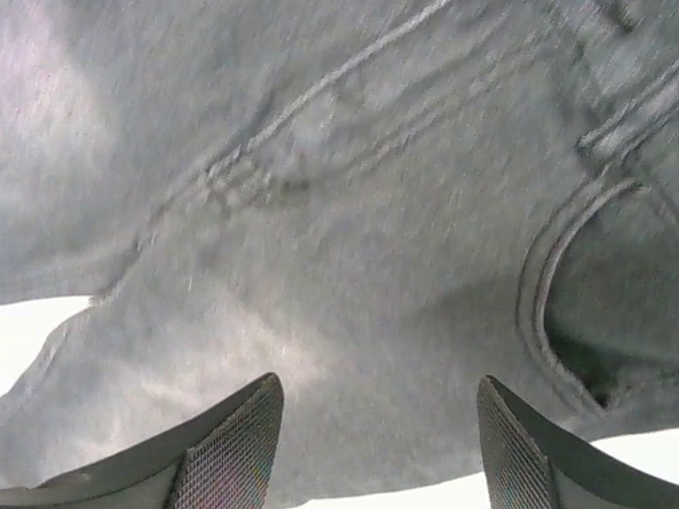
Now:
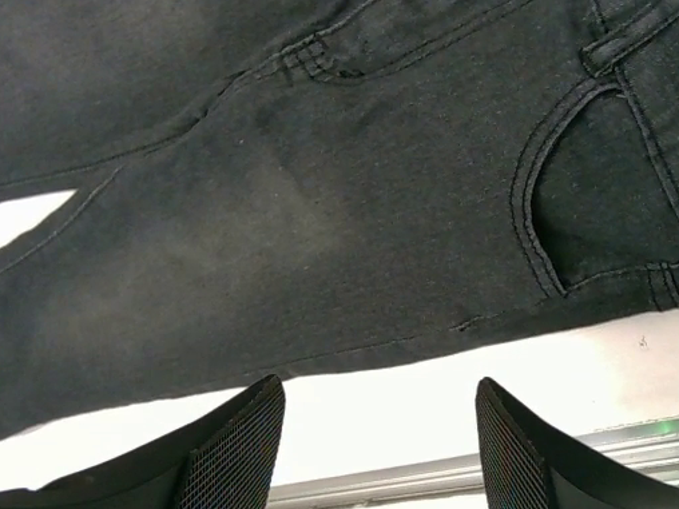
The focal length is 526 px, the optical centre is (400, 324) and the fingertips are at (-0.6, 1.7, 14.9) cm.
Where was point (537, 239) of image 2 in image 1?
[560, 363]
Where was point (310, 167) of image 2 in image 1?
[273, 301]
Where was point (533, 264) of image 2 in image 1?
[559, 389]
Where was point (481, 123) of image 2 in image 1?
[465, 239]
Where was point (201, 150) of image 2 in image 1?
[149, 297]
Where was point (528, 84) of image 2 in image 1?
[516, 190]
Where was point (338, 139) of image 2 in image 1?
[298, 269]
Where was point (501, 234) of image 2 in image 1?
[514, 360]
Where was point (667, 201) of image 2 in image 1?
out of view
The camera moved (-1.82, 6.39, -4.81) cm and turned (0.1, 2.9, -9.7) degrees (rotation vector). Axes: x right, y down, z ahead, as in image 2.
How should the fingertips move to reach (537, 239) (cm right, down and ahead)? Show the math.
Match in image 1: (560, 363)
Lens distortion: small
Corrected for the turn = (560, 363) rotated by (-0.1, -2.9, 9.7) degrees = (523, 387)
Parallax in y = 387 − 239 = 148 px
Pixels from centre = 387 − 324 = 63 px
Depth = (focal length × move down − pixels from centre × move ahead) / parallax = (526 × 6.39 − 63 × (-4.81)) / 148 = (3361.14 − (-303.03)) / 148 = 3664.17 / 148 = 24.8 cm
Right of the camera = (x − centre x) × depth / focal length = (537 − 400) × 24.8 / 526 = 6.5 cm
Down from the camera = (y − centre y) × depth / focal length = (239 − 324) × 24.8 / 526 = -4.0 cm
Offset = (right, down, depth) − fingertips = (6.5, -4.0, 24.8) − (-0.6, 1.7, 14.9) = (7.1, -5.7, 9.9) cm
Between the fingers? no
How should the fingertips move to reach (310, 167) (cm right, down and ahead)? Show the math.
Match in image 1: (273, 301)
Lens distortion: small
Corrected for the turn = (273, 301) rotated by (-0.1, -2.9, 9.7) degrees = (250, 278)
Parallax in y = 278 − 167 = 111 px
Pixels from centre = 278 − 324 = -46 px
Depth = (focal length × move down − pixels from centre × move ahead) / parallax = (526 × 6.39 − (-46) × (-4.81)) / 111 = (3361.14 − 221.26) / 111 = 3139.88 / 111 = 28.3 cm
Right of the camera = (x − centre x) × depth / focal length = (310 − 400) × 28.3 / 526 = -4.8 cm
Down from the camera = (y − centre y) × depth / focal length = (167 − 324) × 28.3 / 526 = -8.4 cm
Offset = (right, down, depth) − fingertips = (-4.8, -8.4, 28.3) − (-0.6, 1.7, 14.9) = (-4.2, -10.1, 13.4) cm
Between the fingers? no
